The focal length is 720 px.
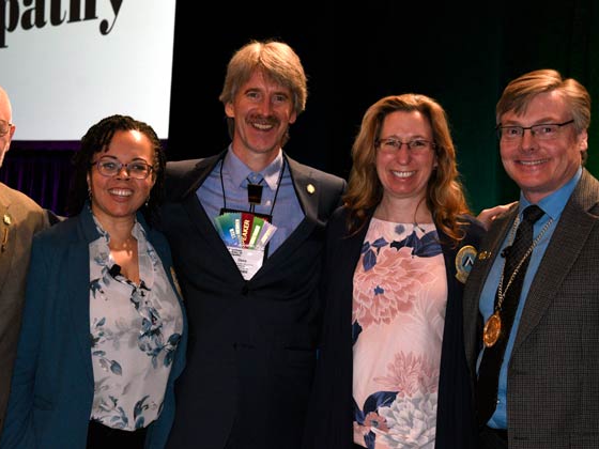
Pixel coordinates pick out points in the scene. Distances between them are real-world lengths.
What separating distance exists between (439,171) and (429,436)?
942 millimetres

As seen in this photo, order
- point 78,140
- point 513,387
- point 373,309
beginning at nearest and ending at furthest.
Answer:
point 513,387 → point 373,309 → point 78,140

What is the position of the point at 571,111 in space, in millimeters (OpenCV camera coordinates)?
(818, -340, 2236)

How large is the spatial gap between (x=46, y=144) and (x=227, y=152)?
3.34 metres

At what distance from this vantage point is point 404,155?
8.54 feet

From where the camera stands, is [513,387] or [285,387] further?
[285,387]

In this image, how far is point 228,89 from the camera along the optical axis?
303 centimetres

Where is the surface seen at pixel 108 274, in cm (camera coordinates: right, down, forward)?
(-63, 17, 237)

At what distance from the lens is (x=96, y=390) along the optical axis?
2.26 metres

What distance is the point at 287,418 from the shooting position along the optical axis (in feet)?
8.72

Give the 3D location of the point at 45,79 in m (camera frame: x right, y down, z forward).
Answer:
(-1.97, -1.12, 5.50)

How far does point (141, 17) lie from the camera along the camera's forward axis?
5.10 m

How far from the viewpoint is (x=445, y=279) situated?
252cm

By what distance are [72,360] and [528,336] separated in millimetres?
1376

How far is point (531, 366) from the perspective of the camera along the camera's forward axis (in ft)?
6.86

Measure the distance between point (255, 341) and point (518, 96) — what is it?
1206mm

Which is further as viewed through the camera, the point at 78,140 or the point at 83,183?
the point at 78,140

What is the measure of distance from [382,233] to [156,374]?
3.08 ft

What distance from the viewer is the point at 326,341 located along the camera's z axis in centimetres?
257

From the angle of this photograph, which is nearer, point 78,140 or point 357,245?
point 357,245

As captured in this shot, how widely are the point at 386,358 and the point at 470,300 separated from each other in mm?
333

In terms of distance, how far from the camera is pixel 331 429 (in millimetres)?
2476

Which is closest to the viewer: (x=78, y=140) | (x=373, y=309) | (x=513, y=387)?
(x=513, y=387)
